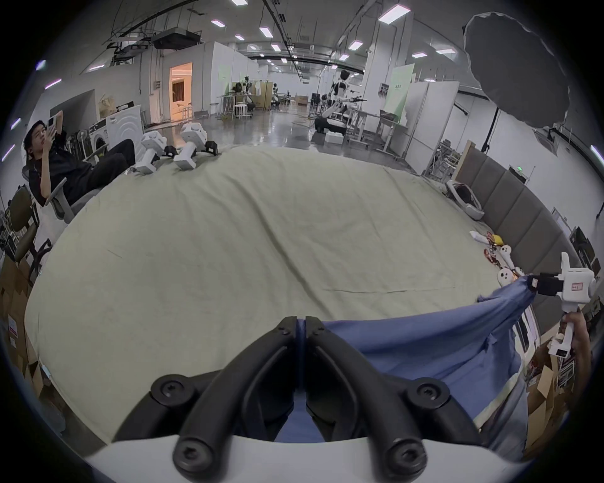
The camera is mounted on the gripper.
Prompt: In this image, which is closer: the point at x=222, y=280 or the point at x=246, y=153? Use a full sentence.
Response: Of the point at x=222, y=280 and the point at x=246, y=153, the lower depth value goes to the point at x=222, y=280.

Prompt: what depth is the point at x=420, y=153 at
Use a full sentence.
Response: The distance between the camera and the point at x=420, y=153 comes out to 92.7 in.

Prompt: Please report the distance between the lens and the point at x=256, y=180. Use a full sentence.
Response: The point at x=256, y=180 has a depth from the camera of 21.2 in.

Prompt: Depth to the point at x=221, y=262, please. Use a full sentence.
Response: The distance between the camera and the point at x=221, y=262 comes out to 12.0 in.

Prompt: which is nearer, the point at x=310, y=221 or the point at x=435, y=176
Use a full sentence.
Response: In the comparison between the point at x=310, y=221 and the point at x=435, y=176, the closer to the camera is the point at x=310, y=221.

